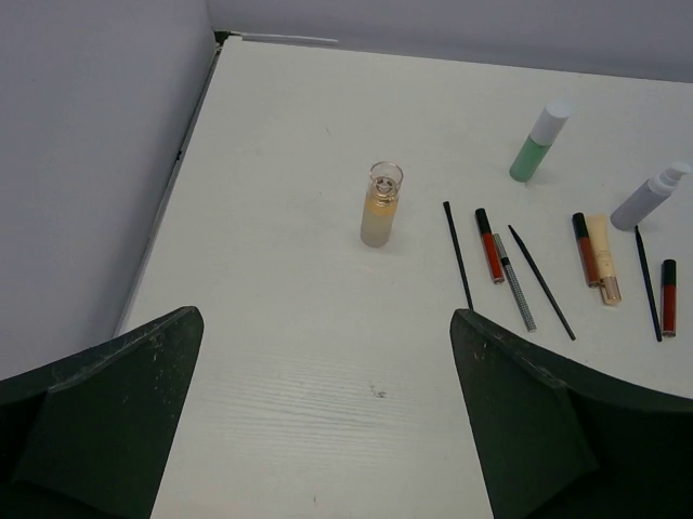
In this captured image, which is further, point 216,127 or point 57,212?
point 216,127

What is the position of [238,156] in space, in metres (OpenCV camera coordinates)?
(-0.143, -0.153, 0.585)

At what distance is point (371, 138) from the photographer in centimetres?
60.9

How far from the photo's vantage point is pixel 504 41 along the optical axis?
27.67 inches

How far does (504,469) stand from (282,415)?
35.3cm

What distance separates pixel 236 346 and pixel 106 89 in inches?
11.98

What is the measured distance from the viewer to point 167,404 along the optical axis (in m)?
0.121

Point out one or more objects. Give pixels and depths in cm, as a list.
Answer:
- green white-capped bottle (537, 144): 52.2 cm
- frosted beige bottle (381, 205): 44.8 cm
- grey bottle (648, 198): 49.8 cm

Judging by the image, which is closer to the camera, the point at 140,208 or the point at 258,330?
the point at 258,330

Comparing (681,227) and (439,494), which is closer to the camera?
(439,494)

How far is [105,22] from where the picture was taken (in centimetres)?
42.5

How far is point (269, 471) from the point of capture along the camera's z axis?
1.315 ft

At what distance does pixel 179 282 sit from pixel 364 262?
0.718ft

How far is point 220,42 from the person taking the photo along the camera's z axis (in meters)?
0.734

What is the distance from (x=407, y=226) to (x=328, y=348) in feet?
0.618

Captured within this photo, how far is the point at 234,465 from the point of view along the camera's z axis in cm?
40.3

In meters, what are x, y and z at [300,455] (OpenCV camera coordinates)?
(-0.040, 0.184, 0.409)

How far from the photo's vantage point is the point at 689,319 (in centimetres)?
49.1
